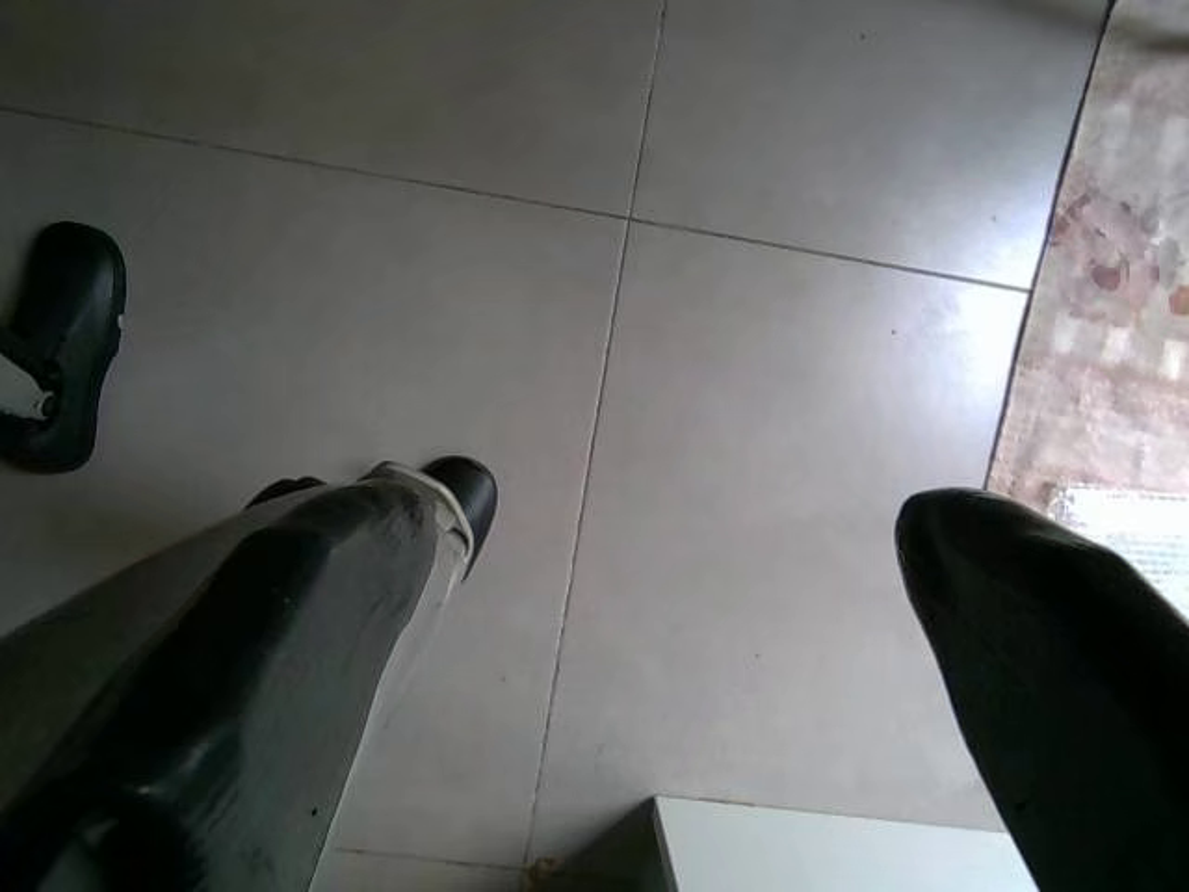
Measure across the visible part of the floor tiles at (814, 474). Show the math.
True size ≈ 49.9 cm
Opposite edges: (768, 801), (844, 264)
Size in pixels = √((844 - 768)² + (801 - 264)²) = 542 px
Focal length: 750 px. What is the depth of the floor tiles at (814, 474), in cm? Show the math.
Depth = focal length · true size / size in pixels = 750 · 49.9 / 542 = 69.0 cm
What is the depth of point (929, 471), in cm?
67.4
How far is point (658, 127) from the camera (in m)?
0.619
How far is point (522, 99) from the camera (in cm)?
61.1
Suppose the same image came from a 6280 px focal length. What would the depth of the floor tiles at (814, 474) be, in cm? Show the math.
Depth = focal length · true size / size in pixels = 6280 · 49.9 / 542 = 578.2 cm
